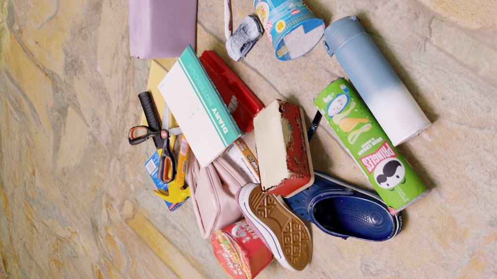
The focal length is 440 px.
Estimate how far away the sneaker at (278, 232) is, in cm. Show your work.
Edge pixels: (245, 184), (307, 264)
Actual span across the line of sight ≈ 20.5 cm
Apparent span = √((307 - 245)² + (264 - 184)²) = 101 px
Depth = focal length × actual span / apparent span = 440 × 20.5 / 101 = 89.3 cm
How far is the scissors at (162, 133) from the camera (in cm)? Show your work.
Edge pixels: (143, 92), (167, 183)
Actual span across the line of sight ≈ 23.6 cm
Apparent span = √((167 - 143)² + (183 - 92)²) = 94 px
Depth = focal length × actual span / apparent span = 440 × 23.6 / 94 = 110.5 cm
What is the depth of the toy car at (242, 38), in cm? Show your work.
Edge pixels: (258, 19), (229, 56)
Actual span across the line of sight ≈ 9.4 cm
Apparent span = √((258 - 229)² + (56 - 19)²) = 47 px
Depth = focal length × actual span / apparent span = 440 × 9.4 / 47 = 88.0 cm
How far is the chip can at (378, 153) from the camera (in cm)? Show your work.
Edge pixels: (324, 88), (412, 203)
Actual span across the line of sight ≈ 24.0 cm
Apparent span = √((412 - 324)² + (203 - 88)²) = 145 px
Depth = focal length × actual span / apparent span = 440 × 24.0 / 145 = 72.8 cm
